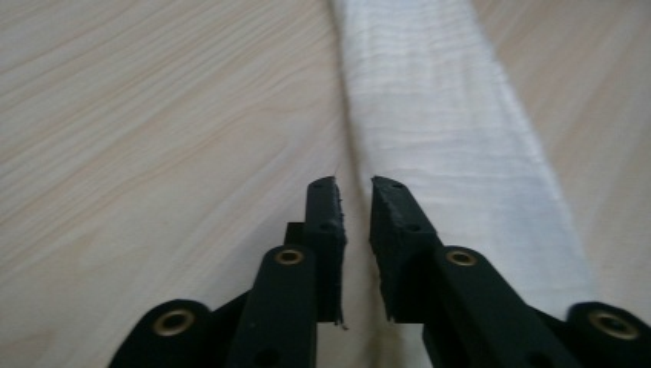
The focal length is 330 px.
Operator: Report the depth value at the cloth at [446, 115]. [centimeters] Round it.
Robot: 16 centimeters
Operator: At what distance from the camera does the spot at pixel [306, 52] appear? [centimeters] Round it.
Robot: 18 centimeters
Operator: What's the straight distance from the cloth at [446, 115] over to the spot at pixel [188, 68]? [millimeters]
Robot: 136 millimeters
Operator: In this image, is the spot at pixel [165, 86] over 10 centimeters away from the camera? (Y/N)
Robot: Y
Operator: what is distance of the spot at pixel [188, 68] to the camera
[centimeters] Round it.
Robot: 18 centimeters
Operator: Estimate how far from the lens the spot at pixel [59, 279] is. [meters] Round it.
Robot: 0.13 meters
